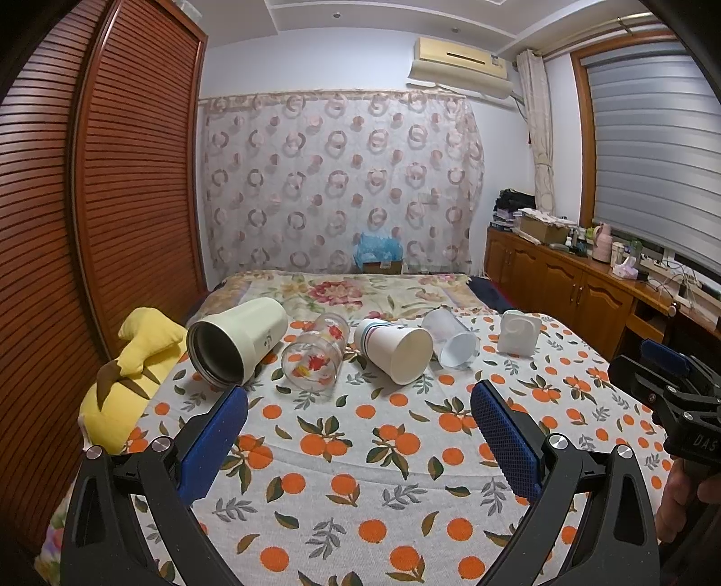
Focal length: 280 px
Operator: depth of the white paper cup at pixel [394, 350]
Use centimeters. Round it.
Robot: 29
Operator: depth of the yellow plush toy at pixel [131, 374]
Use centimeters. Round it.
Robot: 39
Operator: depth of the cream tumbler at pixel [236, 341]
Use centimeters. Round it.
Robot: 27
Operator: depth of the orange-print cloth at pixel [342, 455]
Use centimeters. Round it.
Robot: 23
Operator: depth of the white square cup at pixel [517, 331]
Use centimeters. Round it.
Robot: 37
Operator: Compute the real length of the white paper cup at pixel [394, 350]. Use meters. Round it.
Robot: 0.10
